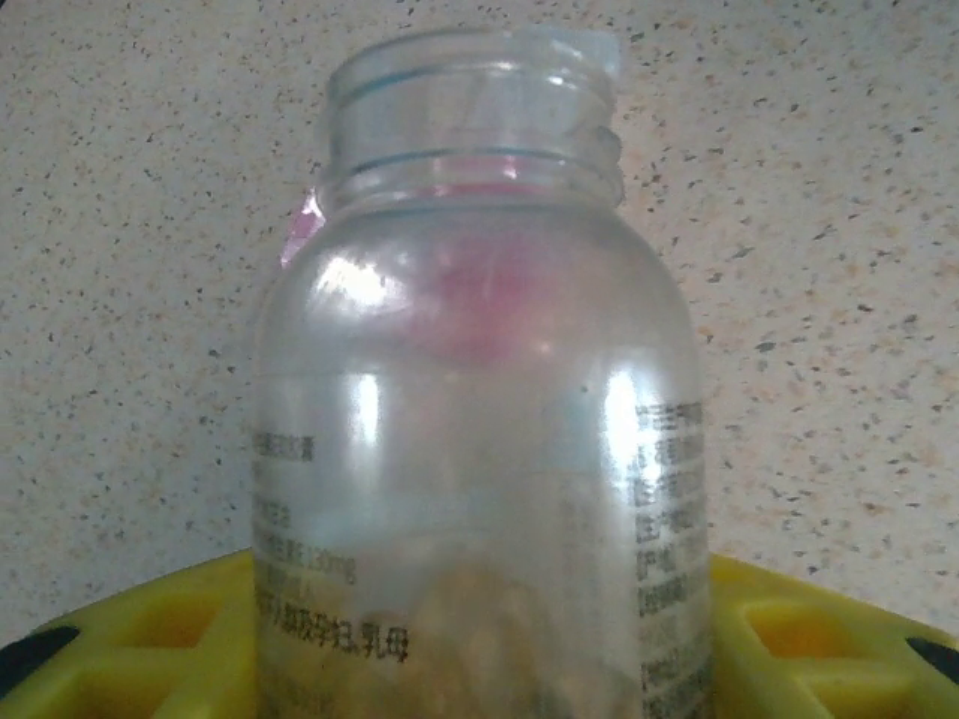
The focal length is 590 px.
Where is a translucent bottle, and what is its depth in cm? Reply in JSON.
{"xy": [481, 520], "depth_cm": 5.0}
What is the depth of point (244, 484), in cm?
21.4
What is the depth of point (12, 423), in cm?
25.4
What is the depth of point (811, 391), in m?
0.168
